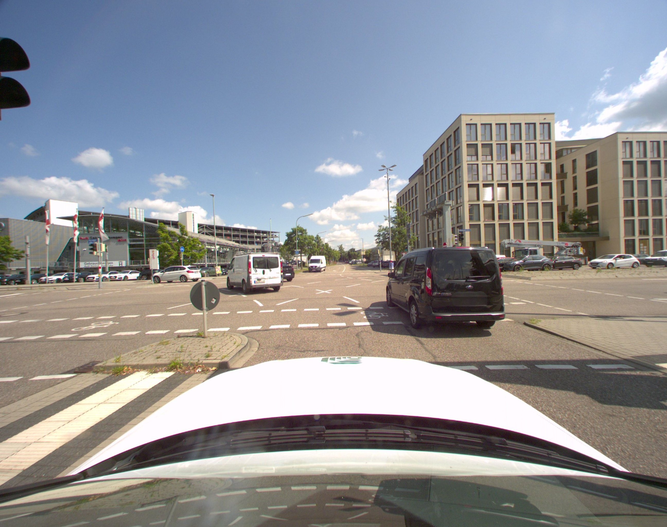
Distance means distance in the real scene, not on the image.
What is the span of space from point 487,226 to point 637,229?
1096 inches

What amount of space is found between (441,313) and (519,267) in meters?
21.6

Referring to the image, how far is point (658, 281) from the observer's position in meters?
13.2

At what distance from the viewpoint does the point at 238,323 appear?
6.62m

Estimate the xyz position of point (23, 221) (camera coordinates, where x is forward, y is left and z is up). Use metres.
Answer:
(48.71, 61.46, 7.89)

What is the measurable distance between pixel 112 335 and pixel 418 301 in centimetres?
699

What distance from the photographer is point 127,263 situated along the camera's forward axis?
157 feet

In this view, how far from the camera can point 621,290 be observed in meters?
10.3

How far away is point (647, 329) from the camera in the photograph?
5.01m

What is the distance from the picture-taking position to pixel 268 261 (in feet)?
47.6

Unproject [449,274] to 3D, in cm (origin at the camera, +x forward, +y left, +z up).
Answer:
(457, -205, -23)

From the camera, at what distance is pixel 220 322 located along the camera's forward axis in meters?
6.74

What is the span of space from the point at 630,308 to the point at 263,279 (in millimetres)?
12938

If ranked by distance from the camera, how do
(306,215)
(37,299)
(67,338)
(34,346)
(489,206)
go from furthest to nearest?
1. (489,206)
2. (306,215)
3. (37,299)
4. (67,338)
5. (34,346)

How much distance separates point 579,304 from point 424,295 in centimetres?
655

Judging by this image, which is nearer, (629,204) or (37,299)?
(37,299)

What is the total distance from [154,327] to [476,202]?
48637mm

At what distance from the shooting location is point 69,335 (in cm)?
581

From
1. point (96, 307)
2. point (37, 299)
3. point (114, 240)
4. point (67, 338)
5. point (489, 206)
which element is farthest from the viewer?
point (114, 240)

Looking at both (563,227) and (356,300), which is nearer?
(356,300)

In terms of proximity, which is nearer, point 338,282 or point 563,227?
point 338,282

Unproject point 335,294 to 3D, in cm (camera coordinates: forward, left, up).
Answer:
(1137, 10, -145)

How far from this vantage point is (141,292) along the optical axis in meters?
14.6
